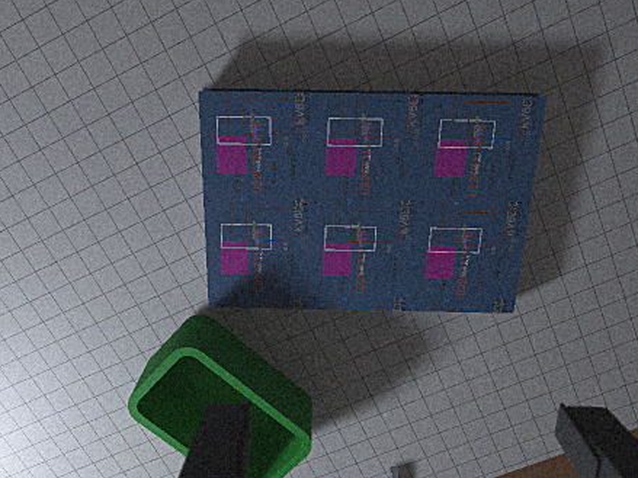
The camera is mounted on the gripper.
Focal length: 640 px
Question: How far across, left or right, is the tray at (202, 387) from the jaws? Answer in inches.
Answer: 3.4 left

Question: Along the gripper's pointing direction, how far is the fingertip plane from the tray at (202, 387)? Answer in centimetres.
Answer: 27.3

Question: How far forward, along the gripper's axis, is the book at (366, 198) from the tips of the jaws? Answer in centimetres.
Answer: 26.0

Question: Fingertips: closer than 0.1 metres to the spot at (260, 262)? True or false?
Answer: False.

